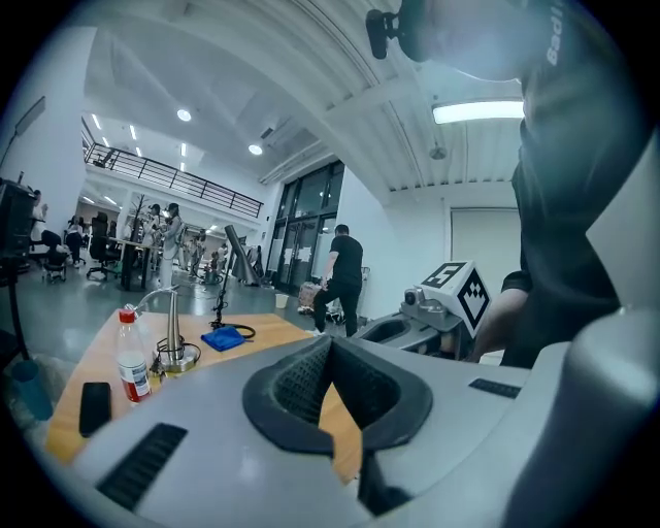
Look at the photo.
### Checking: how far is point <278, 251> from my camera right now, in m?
About 5.452 meters from the camera.

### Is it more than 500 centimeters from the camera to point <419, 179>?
no

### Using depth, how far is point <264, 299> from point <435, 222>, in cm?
approx 394.0 centimeters

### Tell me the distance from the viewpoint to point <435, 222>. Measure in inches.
Estimated at 91.8 inches.

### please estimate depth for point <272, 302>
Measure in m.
Estimated at 3.411 meters.

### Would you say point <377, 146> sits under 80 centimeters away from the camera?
no

